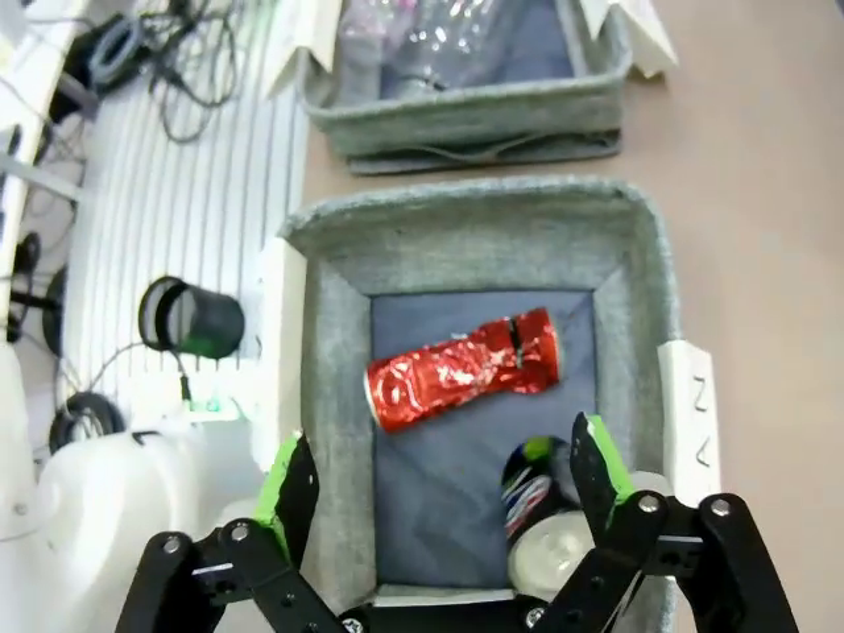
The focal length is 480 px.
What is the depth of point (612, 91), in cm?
25.5
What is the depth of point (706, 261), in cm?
31.6
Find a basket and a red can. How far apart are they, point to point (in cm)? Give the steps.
Basket: pixel (460, 227), depth ≈ 30.9 cm
Red can: pixel (460, 369), depth ≈ 29.5 cm
Difference across the image ≈ 9.1 cm
Depth difference = 30.9 − 29.5 = 1.4 cm
Straight-line distance = √(difference across the image² + depth difference²) = √(9.1² + 1.4²) = 9.2 cm
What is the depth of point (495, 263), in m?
0.323
